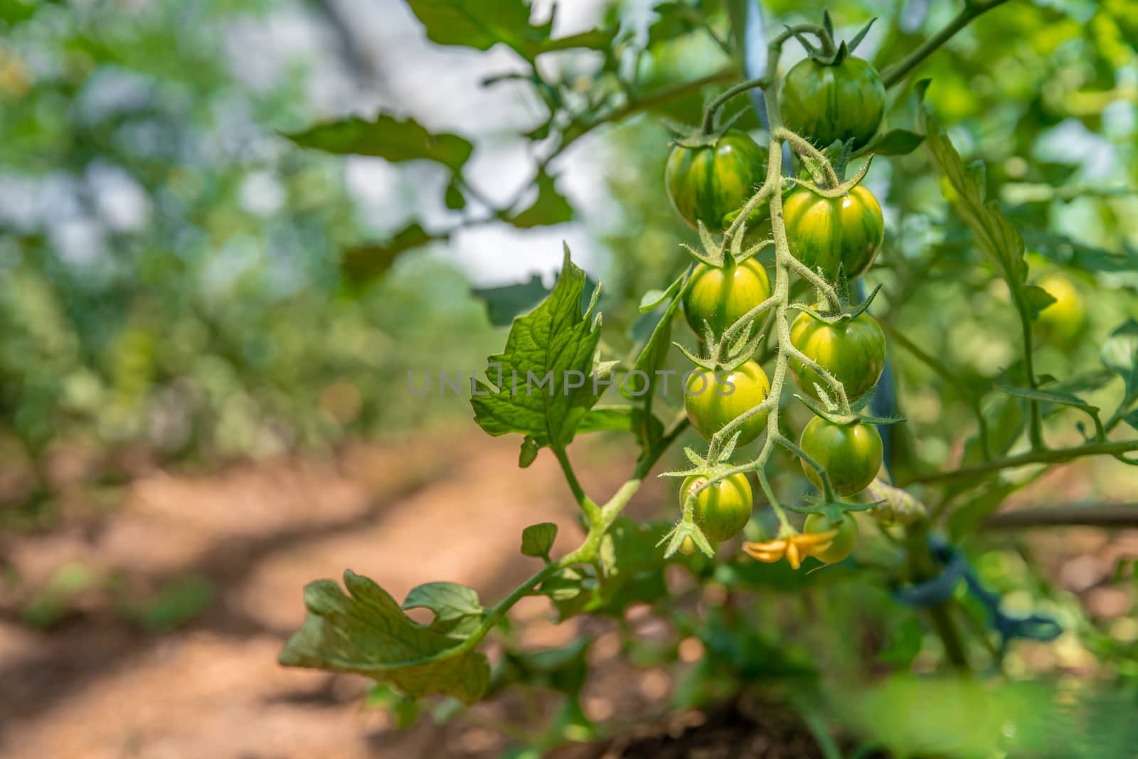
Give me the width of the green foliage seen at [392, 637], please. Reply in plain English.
About 0.029 m, judging by the image.
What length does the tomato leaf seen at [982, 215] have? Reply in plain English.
I'd guess 0.071 m.
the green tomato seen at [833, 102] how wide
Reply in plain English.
Roughly 0.030 m.
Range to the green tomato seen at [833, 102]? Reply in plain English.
Somewhere near 0.278 m.
